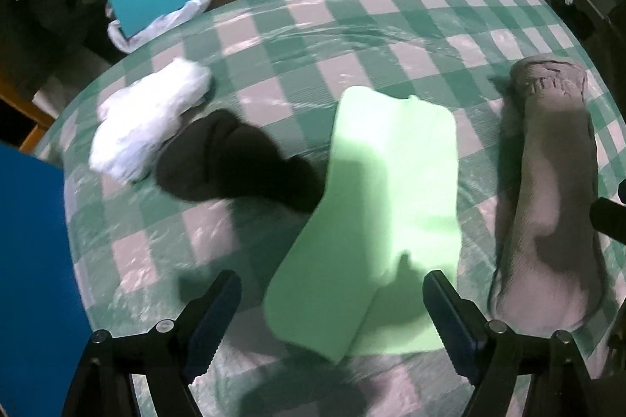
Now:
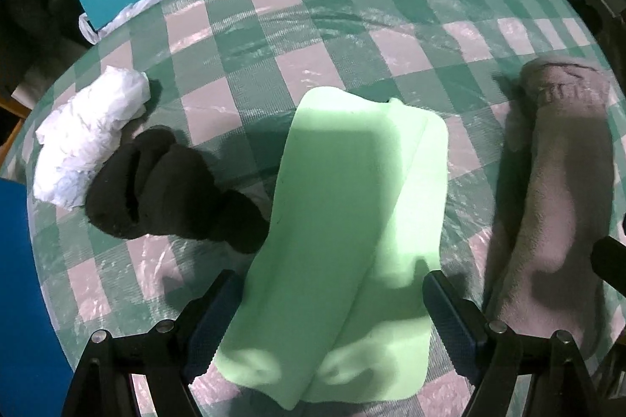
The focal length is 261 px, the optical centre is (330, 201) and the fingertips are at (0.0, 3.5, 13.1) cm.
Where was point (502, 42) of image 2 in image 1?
[495, 50]
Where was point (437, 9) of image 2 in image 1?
[441, 25]
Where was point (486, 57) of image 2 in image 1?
[482, 63]
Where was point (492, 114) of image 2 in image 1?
[490, 108]
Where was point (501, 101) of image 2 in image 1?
[496, 97]
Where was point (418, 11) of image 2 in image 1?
[426, 28]
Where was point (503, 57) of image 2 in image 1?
[496, 62]
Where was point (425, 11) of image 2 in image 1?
[432, 27]
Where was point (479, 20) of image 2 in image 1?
[476, 32]
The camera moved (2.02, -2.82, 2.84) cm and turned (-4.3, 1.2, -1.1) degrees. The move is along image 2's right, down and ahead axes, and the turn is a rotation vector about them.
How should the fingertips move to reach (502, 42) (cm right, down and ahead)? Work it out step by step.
Same point in image 1: (495, 50)
Lens distortion: too large to triangulate
Depth ≈ 14.2 cm
Right of the camera ≈ 13.4 cm
Down from the camera ≈ -12.5 cm
Offset = (right, down, depth) - fingertips = (13.4, -12.5, 14.2) - (0.0, 3.5, 13.1) = (13.4, -16.0, 1.1) cm
Between the fingers? no
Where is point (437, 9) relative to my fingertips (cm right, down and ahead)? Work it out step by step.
Same point in image 1: (441, 25)
Lens distortion: too large to triangulate
Depth ≈ 13.8 cm
Right of the camera ≈ 7.7 cm
Down from the camera ≈ -13.8 cm
Offset = (right, down, depth) - fingertips = (7.7, -13.8, 13.8) - (0.0, 3.5, 13.1) = (7.7, -17.3, 0.7) cm
Between the fingers? no
